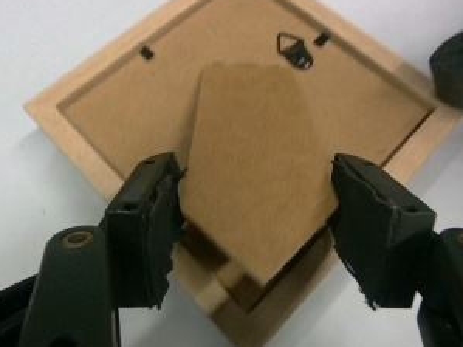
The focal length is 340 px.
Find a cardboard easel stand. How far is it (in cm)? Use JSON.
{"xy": [254, 175], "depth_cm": 9.2}
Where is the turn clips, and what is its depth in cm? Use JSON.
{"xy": [147, 51], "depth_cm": 13.9}
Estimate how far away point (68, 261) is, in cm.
6.0
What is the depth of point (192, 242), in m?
0.099
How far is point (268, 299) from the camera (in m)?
0.102
